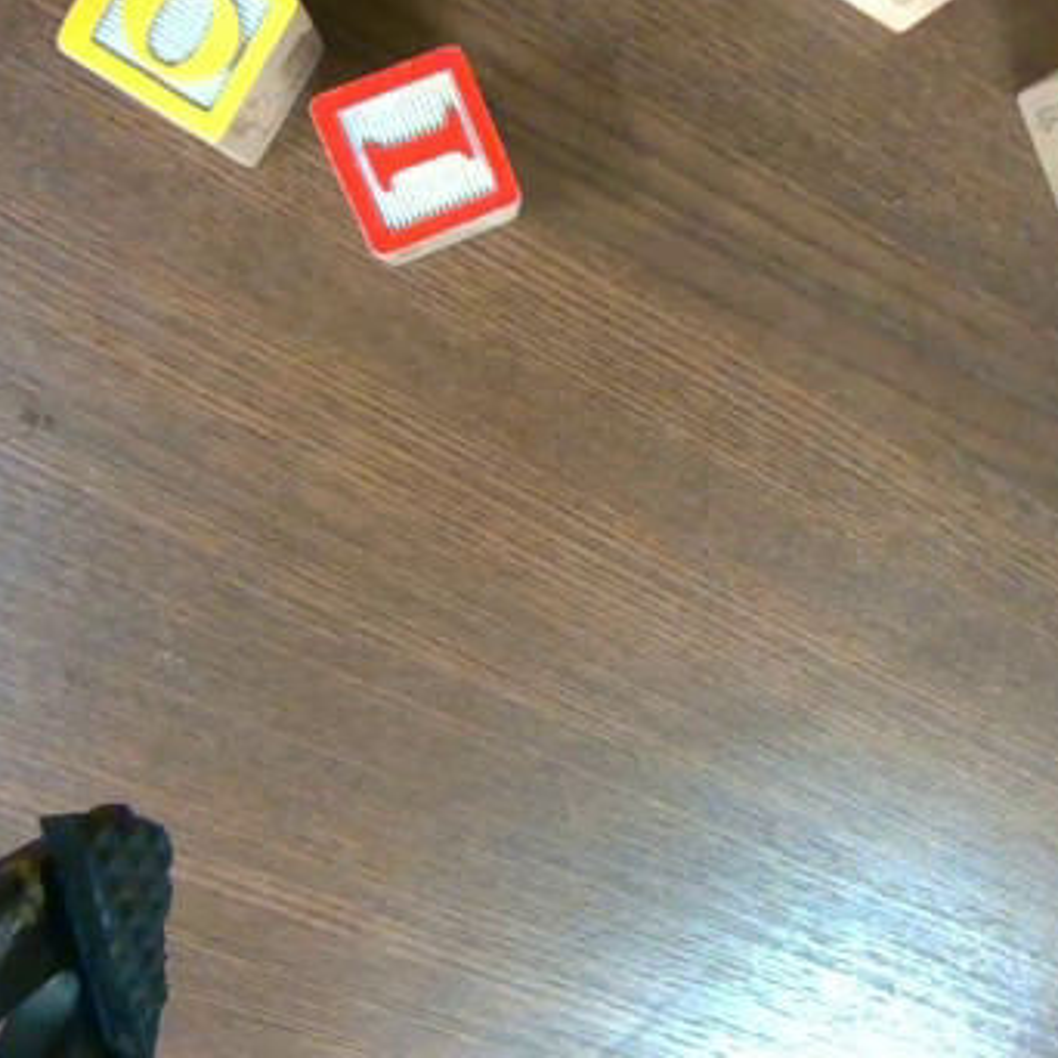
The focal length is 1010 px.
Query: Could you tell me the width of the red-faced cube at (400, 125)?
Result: Roughly 2.9 centimeters.
